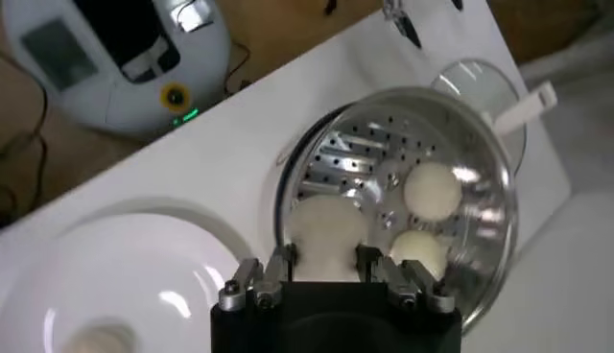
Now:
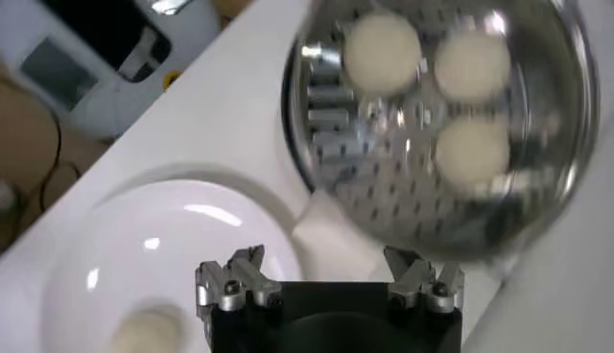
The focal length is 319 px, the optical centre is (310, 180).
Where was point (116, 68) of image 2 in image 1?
[119, 65]
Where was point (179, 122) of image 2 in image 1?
[179, 161]
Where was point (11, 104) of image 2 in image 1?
out of view
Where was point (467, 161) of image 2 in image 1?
hidden
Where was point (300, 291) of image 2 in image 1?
on the gripper
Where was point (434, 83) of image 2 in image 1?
[401, 197]
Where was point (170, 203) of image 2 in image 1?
[151, 234]
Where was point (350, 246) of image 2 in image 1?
hidden
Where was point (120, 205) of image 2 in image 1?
[104, 226]
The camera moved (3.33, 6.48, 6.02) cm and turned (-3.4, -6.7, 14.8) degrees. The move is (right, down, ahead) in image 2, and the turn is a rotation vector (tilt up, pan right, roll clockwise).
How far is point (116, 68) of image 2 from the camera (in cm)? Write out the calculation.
Match in image 1: (119, 65)
Lens distortion: small
Corrected for the turn = (119, 65) rotated by (3.4, 6.7, -14.8) degrees = (140, 98)
Disparity in y = 98 - 68 = 30 px
Pixels from centre = 98 - 180 = -82 px
Depth = (focal length * move down - pixels from centre * move ahead) / disparity = (319 * 6.48 - (-82) * 6.02) / 30 = (2067.12 - (-493.64)) / 30 = 2560.76 / 30 = 85.4 cm
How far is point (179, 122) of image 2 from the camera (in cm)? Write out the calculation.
Match in image 1: (179, 161)
Lens distortion: small
Corrected for the turn = (179, 161) rotated by (3.4, 6.7, -14.8) degrees = (217, 171)
Disparity in y = 171 - 122 = 49 px
Pixels from centre = 171 - 180 = -9 px
Depth = (focal length * move down - pixels from centre * move ahead) / disparity = (319 * 6.48 - (-9) * 6.02) / 49 = (2067.12 - (-54.18)) / 49 = 2121.3 / 49 = 43.3 cm
